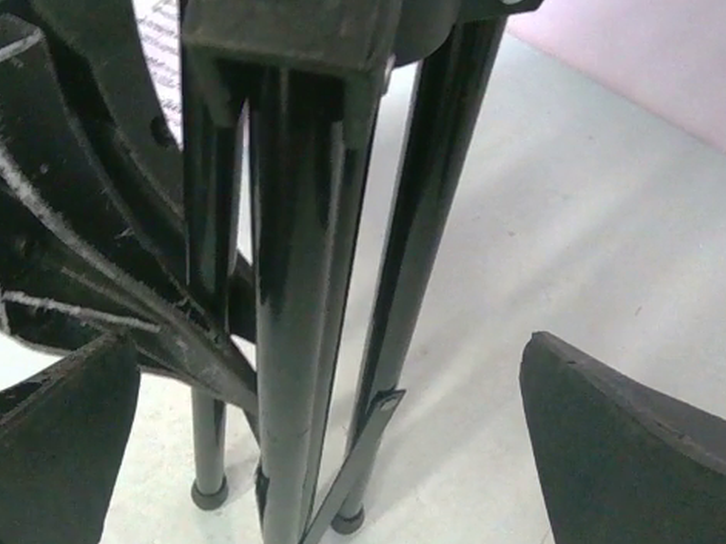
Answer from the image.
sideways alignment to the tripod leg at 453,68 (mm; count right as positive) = 24
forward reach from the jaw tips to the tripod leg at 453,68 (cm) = 2.8
